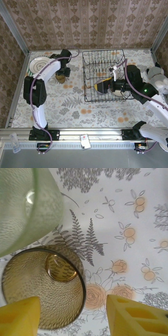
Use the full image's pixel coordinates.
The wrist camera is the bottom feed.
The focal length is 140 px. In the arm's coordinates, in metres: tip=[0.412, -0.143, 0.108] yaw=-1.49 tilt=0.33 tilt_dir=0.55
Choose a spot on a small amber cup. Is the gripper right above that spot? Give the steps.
Small amber cup: pixel (44, 288)
Going straight down, the gripper lands at: (82, 266)
Error right in the picture ≈ -0.046 m
Error up in the picture ≈ -0.023 m
Picture right, in the arm's axes = (cos(yaw), sin(yaw)) = (cos(-1.49), sin(-1.49)) = (0.081, -0.997)
Picture up, in the arm's axes = (-sin(yaw), cos(yaw)) = (0.997, 0.081)
Move = error right × picture right + error up × picture up = -0.046 × (0.081, -0.997) + (-0.023) × (0.997, 0.081) = (-0.027, 0.044) m
Target = tip + move = (0.412, -0.143) + (-0.027, 0.044) = (0.385, -0.099) m
Length of the move = √((-0.027)² + 0.044²) = 0.052 m
Lined up (within 0.02 m)? 0.052 ≥ 0.02, so no
